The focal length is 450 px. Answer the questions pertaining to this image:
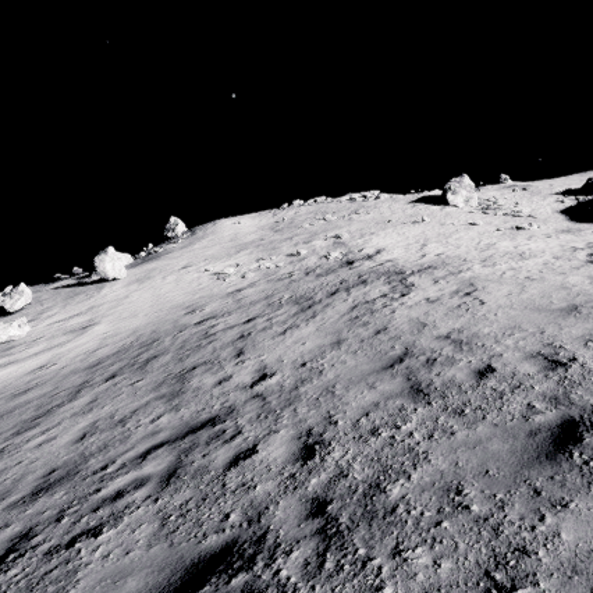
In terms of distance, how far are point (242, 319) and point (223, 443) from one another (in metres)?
9.71

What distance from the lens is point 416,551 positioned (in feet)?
12.5

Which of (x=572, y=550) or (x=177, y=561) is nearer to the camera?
(x=572, y=550)

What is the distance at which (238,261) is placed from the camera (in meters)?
33.4

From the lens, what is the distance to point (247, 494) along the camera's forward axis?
5533 millimetres

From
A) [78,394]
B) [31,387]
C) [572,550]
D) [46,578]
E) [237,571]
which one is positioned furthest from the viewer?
[31,387]

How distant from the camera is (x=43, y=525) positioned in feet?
19.9

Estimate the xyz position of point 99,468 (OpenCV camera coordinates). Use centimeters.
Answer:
(-340, 296, 756)

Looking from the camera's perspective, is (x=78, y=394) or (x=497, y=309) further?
(x=78, y=394)

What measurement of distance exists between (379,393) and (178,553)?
411 centimetres

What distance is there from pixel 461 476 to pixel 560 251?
18364 millimetres

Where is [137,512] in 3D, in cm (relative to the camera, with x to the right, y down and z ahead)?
(-209, 283, 577)

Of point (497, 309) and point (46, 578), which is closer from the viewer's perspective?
point (46, 578)

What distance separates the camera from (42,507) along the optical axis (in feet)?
21.8

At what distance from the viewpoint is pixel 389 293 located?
15.5m

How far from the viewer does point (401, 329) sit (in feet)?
36.4

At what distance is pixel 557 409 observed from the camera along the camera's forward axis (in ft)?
18.7

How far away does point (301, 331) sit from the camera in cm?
1309

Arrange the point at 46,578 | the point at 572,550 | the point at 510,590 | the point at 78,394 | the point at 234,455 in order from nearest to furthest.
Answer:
the point at 510,590 → the point at 572,550 → the point at 46,578 → the point at 234,455 → the point at 78,394

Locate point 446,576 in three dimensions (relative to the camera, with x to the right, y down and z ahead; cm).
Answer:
(113, 213, 345)

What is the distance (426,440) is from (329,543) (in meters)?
2.12

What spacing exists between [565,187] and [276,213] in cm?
3416

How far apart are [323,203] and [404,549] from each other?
55.1 meters
